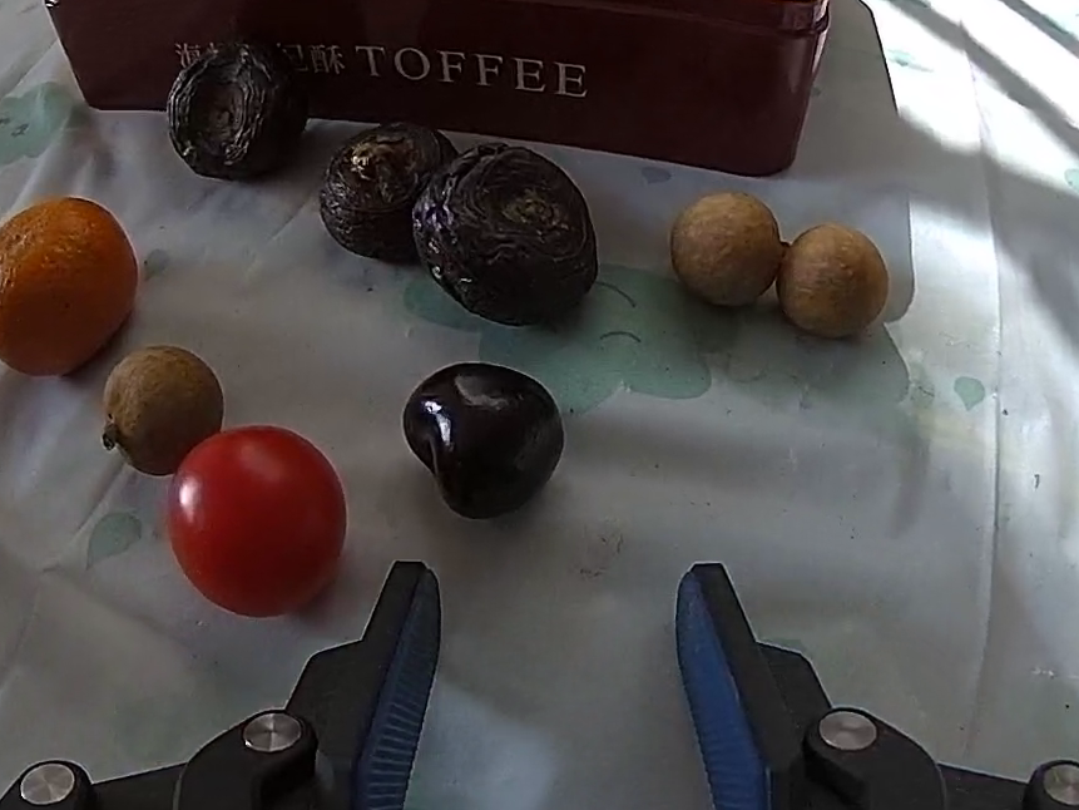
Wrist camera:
If someone meant to list the tomato seen at (257,507) and the small dark fruit seen at (480,426) from left to right but mistakenly went right to left, which would they name first, the tomato seen at (257,507) or the small dark fruit seen at (480,426)?
Answer:
The small dark fruit.
After a vertical flip (top swapped with bottom), which half of the image would the tan fruit seen at (159,399) be in, right or left?
Answer:
Left.
Which direction, left or right, would you tug the tan fruit seen at (159,399) to get it nearer the middle of the image?
Answer:
Right.
Would shifting the tomato seen at (257,507) a little to the left in the picture bring it closer to the small dark fruit seen at (480,426) there?
Answer:
No.
